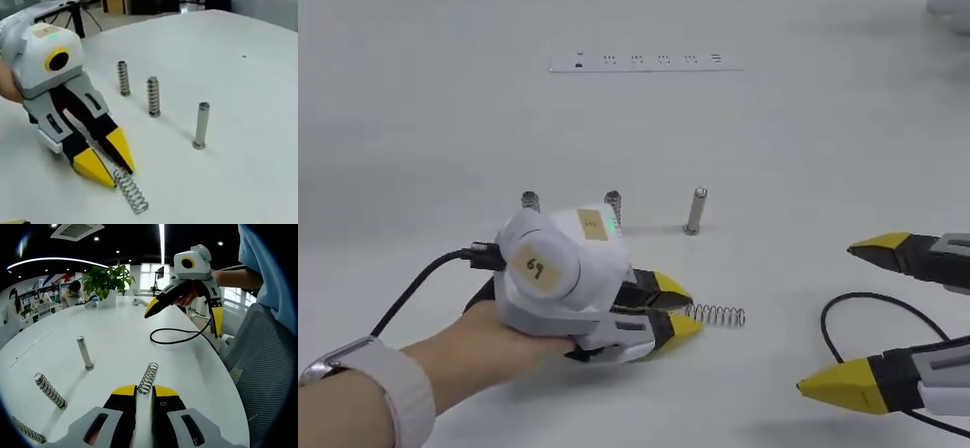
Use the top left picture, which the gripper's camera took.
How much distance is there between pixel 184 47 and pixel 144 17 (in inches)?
165.50

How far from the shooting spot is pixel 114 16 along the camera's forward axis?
467.1cm

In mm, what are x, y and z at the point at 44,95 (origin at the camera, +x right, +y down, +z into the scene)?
(-113, -20, 214)

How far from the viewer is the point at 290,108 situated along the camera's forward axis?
30.7cm

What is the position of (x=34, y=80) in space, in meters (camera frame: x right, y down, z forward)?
(-0.110, -0.034, 0.187)

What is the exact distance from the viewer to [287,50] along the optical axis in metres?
0.552

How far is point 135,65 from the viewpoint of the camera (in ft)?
1.497

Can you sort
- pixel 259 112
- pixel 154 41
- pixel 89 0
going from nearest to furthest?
pixel 259 112 → pixel 154 41 → pixel 89 0

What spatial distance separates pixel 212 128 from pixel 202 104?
0.068 metres

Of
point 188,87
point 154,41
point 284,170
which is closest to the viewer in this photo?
point 284,170

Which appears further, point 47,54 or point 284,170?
point 284,170

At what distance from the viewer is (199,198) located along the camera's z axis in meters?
0.193

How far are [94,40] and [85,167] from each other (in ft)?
1.799

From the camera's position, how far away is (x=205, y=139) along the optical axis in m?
0.259

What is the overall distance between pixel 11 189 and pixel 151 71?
12.92 inches

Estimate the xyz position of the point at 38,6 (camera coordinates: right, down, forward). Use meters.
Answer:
(-0.385, -0.392, 0.632)

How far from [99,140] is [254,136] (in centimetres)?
19.6

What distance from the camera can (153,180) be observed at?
0.215m

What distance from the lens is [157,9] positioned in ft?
15.226

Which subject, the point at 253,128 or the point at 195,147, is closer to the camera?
the point at 195,147

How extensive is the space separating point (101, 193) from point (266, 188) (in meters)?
0.175

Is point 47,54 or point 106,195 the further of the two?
point 106,195

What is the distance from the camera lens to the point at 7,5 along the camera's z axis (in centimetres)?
421.8
